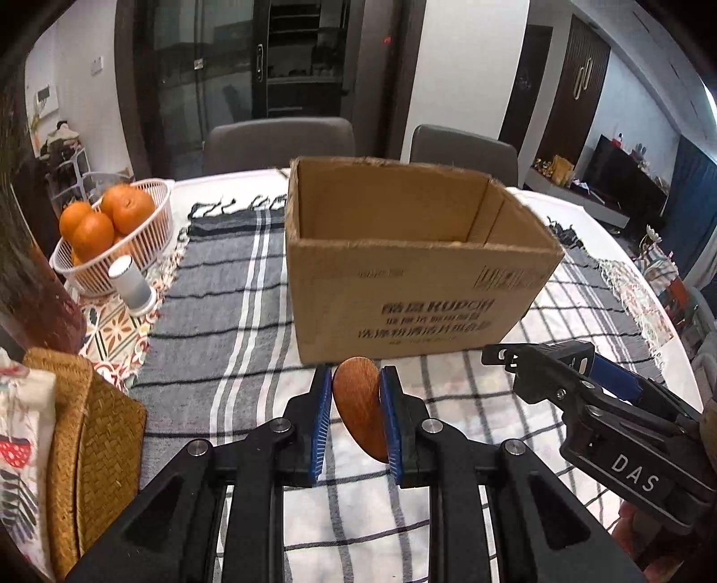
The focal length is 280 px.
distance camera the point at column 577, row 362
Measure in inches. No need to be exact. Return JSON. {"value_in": 5}
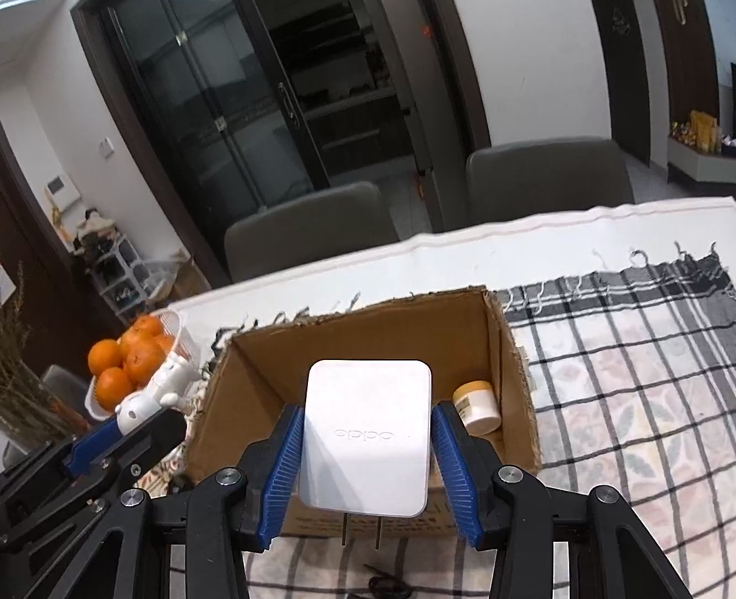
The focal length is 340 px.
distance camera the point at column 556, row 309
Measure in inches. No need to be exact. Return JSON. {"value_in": 15}
